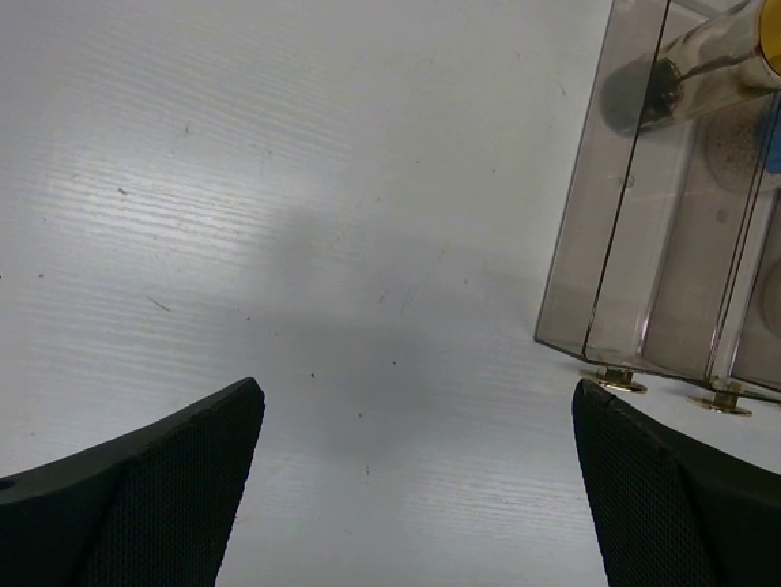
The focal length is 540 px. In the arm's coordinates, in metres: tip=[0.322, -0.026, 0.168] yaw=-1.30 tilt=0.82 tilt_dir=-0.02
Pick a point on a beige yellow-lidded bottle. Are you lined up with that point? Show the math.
Beige yellow-lidded bottle: at (769, 42)
Spot straight below the gripper: (344, 328)
Error right in the picture ≈ 0.159 m
Error up in the picture ≈ 0.125 m
Picture right, in the arm's axes = (cos(yaw), sin(yaw)) = (cos(-1.30), sin(-1.30)) = (0.267, -0.964)
Picture up, in the arm's axes = (-sin(yaw), cos(yaw)) = (0.964, 0.267)
Move = error right * picture right + error up * picture up = 0.159 * (0.267, -0.964) + 0.125 * (0.964, 0.267) = (0.163, -0.120) m
Goal = tip + move = (0.322, -0.026) + (0.163, -0.120) = (0.485, -0.146) m
Distance to move = sqrt(0.163^2 + (-0.120)^2) = 0.202 m
Lined up (within 0.02 m)? 0.202 >= 0.02, so no
